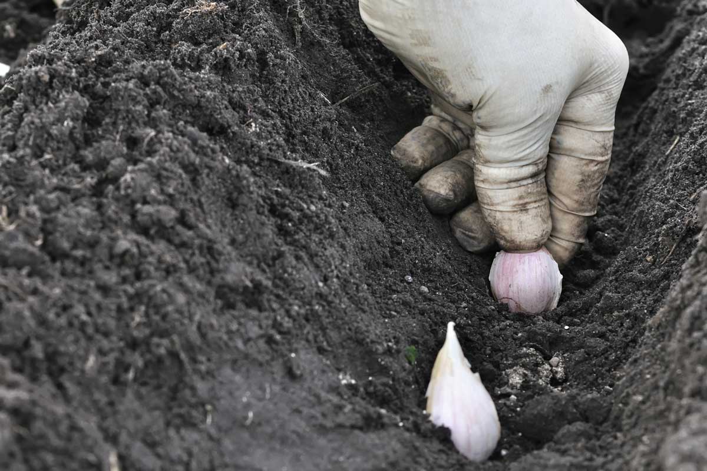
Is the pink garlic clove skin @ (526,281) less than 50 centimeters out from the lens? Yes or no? Yes.
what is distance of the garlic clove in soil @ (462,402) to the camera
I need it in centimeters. 29.8
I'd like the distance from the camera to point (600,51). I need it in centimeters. 35.7
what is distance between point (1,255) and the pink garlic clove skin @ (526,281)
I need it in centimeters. 17.1
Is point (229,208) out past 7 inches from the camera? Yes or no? Yes.
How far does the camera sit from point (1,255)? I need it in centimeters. 26.9
